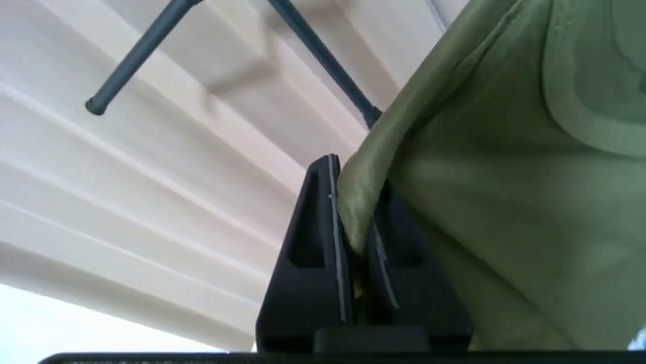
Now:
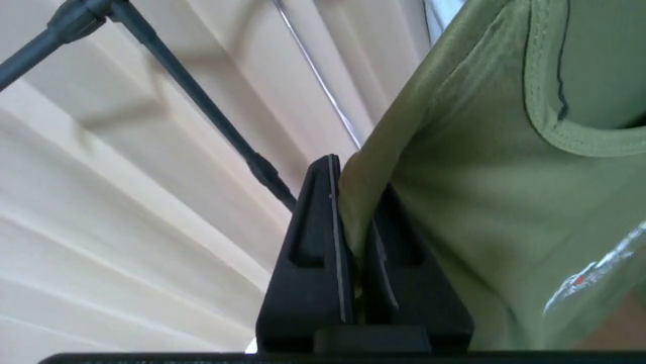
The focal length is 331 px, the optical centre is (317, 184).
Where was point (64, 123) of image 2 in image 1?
[192, 90]
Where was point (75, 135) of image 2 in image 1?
[201, 101]
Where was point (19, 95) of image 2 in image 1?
[158, 66]
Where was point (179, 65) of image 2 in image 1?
[300, 17]
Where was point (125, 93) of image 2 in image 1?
[242, 56]
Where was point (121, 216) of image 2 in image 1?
[241, 175]
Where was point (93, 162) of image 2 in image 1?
[216, 125]
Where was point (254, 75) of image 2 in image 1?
[366, 23]
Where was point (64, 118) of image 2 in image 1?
[192, 85]
